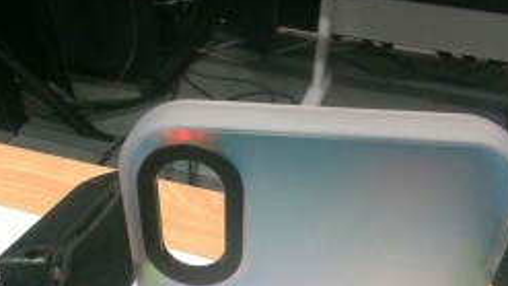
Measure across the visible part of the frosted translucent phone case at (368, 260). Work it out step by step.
Real size ≈ 6.4 cm
Endpoints: (134, 260), (496, 260)
Apparent size = 496 − 134 = 362 px
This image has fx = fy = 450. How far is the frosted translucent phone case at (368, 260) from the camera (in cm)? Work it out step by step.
Depth = focal length × real size ÷ apparent size = 450 × 6.4 ÷ 362 = 8.0 cm
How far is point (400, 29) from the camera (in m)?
1.507
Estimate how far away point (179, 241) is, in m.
0.411
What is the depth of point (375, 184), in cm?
7.1
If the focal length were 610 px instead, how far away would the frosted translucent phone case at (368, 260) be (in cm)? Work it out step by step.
Depth = focal length × real size ÷ apparent size = 610 × 6.4 ÷ 362 = 10.8 cm
